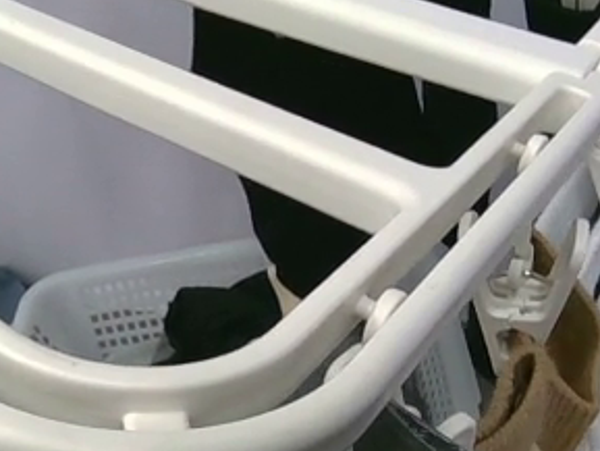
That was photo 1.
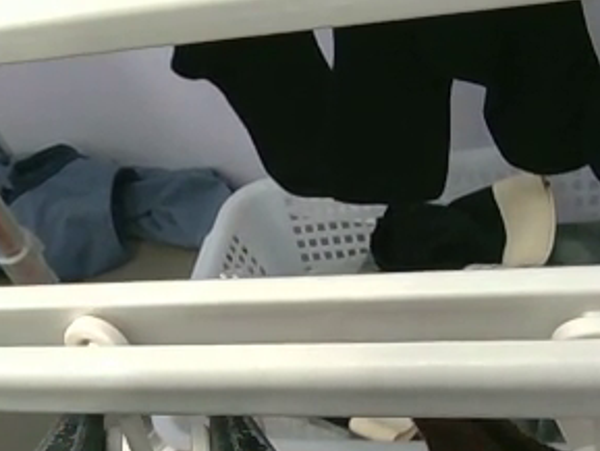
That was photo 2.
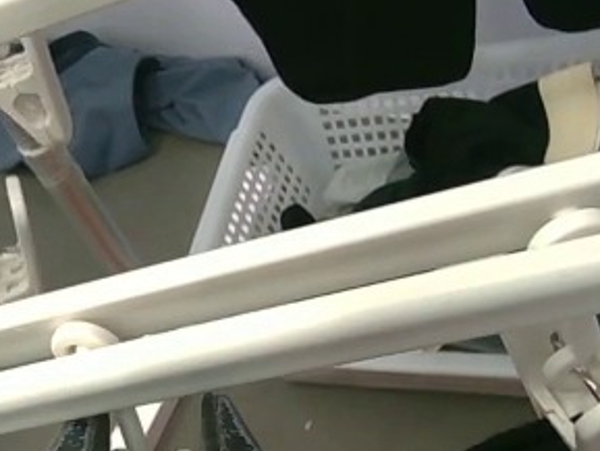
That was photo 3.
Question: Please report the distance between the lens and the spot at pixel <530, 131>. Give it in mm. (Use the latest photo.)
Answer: 607 millimetres

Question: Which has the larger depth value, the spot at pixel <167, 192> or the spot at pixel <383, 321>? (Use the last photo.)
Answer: the spot at pixel <167, 192>

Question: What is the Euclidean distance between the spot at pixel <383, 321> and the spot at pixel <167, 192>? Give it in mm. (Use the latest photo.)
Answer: 699 millimetres

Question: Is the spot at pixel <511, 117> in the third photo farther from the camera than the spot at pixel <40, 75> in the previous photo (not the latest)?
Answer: no

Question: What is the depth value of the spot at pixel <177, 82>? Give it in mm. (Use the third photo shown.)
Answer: 843 millimetres

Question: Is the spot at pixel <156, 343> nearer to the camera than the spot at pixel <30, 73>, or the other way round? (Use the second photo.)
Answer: the spot at pixel <156, 343>

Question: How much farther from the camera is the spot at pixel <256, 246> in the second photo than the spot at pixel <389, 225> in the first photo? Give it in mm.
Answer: 558 millimetres

